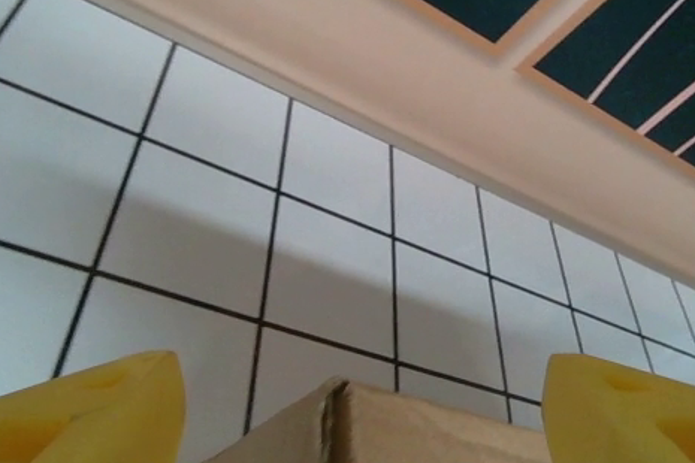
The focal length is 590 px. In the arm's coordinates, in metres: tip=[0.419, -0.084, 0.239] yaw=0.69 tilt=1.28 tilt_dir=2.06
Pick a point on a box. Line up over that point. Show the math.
Box: at (359, 453)
Going straight down, the gripper lands: below the image
Error right in the image ≈ 0.043 m
Error up in the image ≈ 0.013 m
Image right, in the arm's axes = (cos(yaw), sin(yaw)) = (cos(0.69), sin(0.69)) = (0.771, 0.637)
Image up, in the arm's axes = (-sin(yaw), cos(yaw)) = (-0.637, 0.771)
Move = error right × image right + error up × image up = 0.043 × (0.771, 0.637) + 0.013 × (-0.637, 0.771) = (0.025, 0.037) m
New position = tip + move = (0.419, -0.084) + (0.025, 0.037) = (0.444, -0.047) m
Distance to move = √(0.025² + 0.037²) = 0.045 m
Lined up before moving (within 0.02 m)? 0.045 ≥ 0.02, so no
